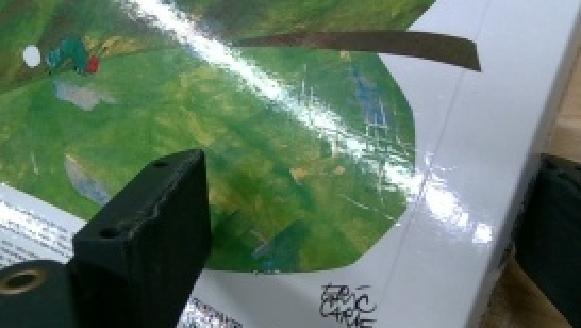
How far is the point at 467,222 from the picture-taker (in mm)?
81

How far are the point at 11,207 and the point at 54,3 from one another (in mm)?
51

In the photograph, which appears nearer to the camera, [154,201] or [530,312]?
[154,201]

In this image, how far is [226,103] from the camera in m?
0.095

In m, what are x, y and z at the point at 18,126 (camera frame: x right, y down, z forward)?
(-0.065, -0.009, 0.116)

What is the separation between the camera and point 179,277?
0.259 ft

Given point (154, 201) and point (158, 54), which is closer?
point (154, 201)

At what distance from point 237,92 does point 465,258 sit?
0.177 feet

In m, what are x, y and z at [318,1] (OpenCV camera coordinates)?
(0.006, -0.032, 0.091)

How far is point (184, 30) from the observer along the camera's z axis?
10.0cm

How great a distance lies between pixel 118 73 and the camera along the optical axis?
10.5 centimetres

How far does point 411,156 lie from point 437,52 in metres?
0.023

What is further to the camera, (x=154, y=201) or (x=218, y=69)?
(x=218, y=69)

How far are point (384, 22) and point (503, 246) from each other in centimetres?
4.7

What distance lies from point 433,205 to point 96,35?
3.26 inches

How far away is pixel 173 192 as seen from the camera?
0.077 m

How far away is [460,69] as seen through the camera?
0.292 ft

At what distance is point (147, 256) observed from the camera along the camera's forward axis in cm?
6.8

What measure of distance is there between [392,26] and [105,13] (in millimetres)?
64

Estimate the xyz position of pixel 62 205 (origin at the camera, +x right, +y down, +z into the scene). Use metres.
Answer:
(-0.049, 0.009, 0.103)

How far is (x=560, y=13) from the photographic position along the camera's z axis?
0.074 m
